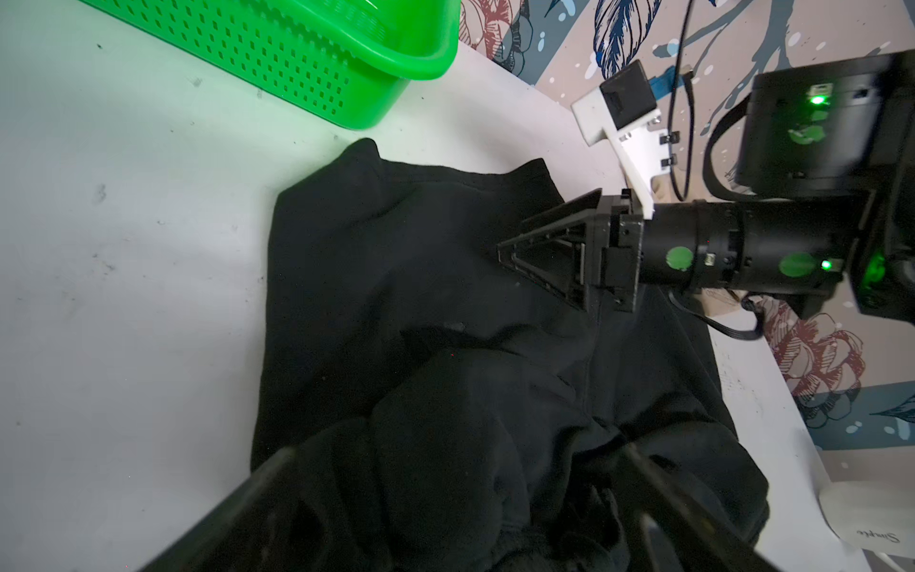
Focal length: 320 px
In the wrist view, the vertical jog that puts the tool tip in line with the green plastic basket located at (316, 50) is 12 centimeters up.
The green plastic basket located at (316, 50) lies ahead of the gripper tips, along the gripper axis, by 20 centimeters.
The left-right offset of the green plastic basket located at (316, 50) with respect to the end effector is 9 centimeters left.
